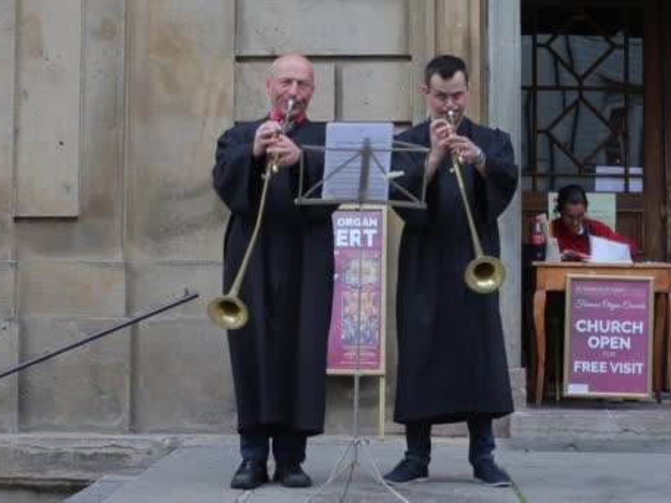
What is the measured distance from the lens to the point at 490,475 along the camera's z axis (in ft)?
20.5

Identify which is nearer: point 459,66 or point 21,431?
point 459,66

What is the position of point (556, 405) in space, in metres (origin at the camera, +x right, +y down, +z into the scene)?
(1.42, 0.98, 8.77)

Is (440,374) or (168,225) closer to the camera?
(440,374)

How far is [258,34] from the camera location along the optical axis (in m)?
8.49

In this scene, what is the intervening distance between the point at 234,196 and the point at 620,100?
4.77 m

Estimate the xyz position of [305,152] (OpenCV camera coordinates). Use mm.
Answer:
(-134, -440, 6097)

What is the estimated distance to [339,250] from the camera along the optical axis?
8298 millimetres

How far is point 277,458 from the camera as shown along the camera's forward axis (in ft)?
20.8

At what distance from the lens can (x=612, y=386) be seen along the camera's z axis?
852cm

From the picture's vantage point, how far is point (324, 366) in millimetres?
6244

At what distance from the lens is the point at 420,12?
8.45 meters

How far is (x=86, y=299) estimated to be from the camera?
27.8 feet

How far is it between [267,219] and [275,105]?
0.52 meters

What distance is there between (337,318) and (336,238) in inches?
18.9

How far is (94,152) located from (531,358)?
10.2 ft

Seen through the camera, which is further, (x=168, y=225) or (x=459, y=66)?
(x=168, y=225)

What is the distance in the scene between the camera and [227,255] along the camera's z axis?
635 centimetres

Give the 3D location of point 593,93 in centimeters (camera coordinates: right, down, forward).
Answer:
(189, -116, 1005)

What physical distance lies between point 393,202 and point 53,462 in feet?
11.4

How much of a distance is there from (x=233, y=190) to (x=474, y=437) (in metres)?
1.57
